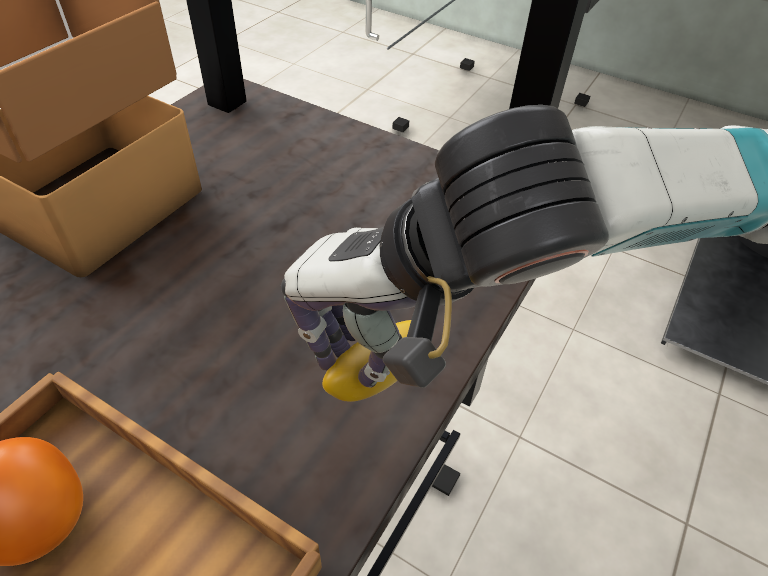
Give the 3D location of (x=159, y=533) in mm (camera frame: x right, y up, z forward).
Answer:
(-173, -190, 456)

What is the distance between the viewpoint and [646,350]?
164.3 cm

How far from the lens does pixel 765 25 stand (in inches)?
89.95

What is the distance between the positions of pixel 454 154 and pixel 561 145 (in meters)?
0.049

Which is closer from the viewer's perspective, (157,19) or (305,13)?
(157,19)

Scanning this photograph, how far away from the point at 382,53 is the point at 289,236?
7.569ft

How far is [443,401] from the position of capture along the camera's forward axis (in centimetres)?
57.6

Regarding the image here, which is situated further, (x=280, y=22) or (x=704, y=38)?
(x=280, y=22)

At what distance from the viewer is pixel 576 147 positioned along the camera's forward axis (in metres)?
0.280

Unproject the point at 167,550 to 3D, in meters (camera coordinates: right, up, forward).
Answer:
(-0.164, -0.199, 0.448)

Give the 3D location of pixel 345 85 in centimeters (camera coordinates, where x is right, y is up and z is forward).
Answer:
(-16.8, 88.1, 257.1)

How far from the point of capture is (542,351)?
64.10 inches

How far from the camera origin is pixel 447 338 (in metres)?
0.269

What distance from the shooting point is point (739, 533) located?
1.306 m

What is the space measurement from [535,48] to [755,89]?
7.788 ft

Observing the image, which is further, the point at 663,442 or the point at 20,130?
the point at 663,442

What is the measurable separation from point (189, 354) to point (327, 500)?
0.697ft

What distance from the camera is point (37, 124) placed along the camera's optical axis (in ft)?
1.787

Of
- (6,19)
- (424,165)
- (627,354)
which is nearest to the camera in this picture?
(6,19)

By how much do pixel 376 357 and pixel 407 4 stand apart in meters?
3.006

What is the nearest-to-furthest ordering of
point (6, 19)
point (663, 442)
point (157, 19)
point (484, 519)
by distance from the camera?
1. point (157, 19)
2. point (6, 19)
3. point (484, 519)
4. point (663, 442)

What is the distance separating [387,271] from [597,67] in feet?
9.053

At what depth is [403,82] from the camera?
8.548 ft
